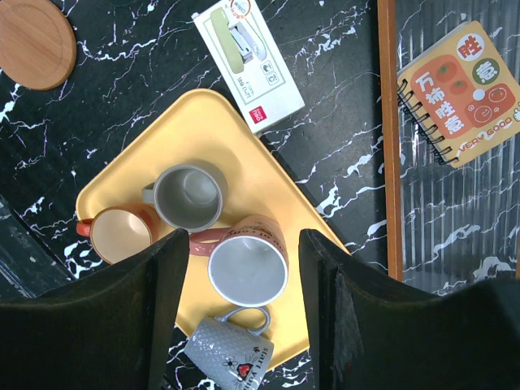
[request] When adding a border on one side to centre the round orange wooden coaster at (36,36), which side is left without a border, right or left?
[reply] right
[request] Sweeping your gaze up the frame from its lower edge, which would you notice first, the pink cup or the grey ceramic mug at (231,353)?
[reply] the grey ceramic mug
